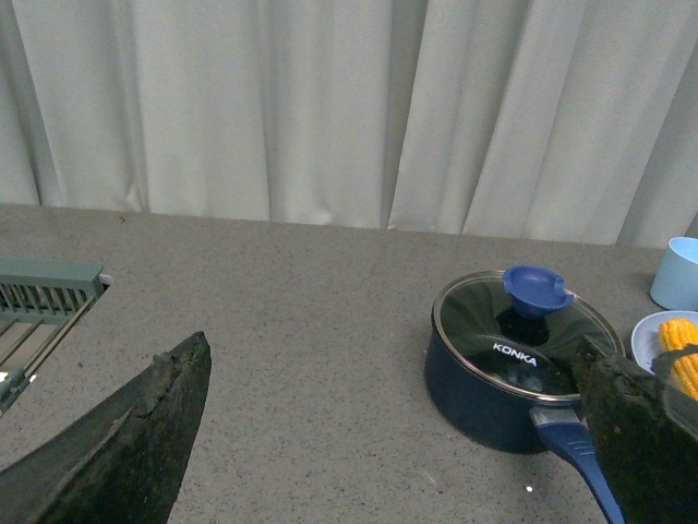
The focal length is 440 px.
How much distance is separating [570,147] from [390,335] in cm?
40.8

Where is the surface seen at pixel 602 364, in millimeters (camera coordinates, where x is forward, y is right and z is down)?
(88, 52, 19)

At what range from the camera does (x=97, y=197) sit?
71.6 cm

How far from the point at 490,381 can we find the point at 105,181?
65.8cm

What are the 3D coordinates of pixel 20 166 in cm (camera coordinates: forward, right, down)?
(69.2, -52.7, -16.4)

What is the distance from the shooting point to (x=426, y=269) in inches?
25.15

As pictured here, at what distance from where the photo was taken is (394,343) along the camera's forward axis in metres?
0.50

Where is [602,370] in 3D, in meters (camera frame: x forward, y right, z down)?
(0.088, 0.052, 0.021)

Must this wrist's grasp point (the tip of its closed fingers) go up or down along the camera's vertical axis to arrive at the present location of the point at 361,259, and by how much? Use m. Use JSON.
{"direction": "up", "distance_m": 0.033}

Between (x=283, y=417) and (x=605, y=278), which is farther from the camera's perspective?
(x=605, y=278)

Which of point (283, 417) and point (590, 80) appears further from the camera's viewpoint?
point (590, 80)

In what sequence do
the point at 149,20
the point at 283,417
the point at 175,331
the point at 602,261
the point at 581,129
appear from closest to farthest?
the point at 283,417 < the point at 175,331 < the point at 149,20 < the point at 581,129 < the point at 602,261

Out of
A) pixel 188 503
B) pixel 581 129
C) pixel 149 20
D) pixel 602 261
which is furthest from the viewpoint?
pixel 602 261

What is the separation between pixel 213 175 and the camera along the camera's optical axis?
68.7 centimetres

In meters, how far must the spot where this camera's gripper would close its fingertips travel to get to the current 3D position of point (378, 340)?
0.41

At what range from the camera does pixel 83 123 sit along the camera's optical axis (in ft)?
2.11

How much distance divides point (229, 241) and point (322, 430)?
0.36 m

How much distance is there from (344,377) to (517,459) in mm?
180

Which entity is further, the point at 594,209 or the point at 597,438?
the point at 594,209

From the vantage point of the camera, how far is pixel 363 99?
1.996 ft

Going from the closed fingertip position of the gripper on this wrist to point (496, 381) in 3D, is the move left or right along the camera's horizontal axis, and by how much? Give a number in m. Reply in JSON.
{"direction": "right", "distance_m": 0.109}

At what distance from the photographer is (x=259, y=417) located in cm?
40.6

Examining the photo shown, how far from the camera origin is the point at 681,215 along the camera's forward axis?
70.9 cm

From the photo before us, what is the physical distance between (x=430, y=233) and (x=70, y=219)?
588 mm

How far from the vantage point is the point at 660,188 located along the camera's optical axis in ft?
2.28

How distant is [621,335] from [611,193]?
25.8cm

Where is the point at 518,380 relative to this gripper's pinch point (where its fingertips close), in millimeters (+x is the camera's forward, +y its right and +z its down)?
(248, 127, 71)
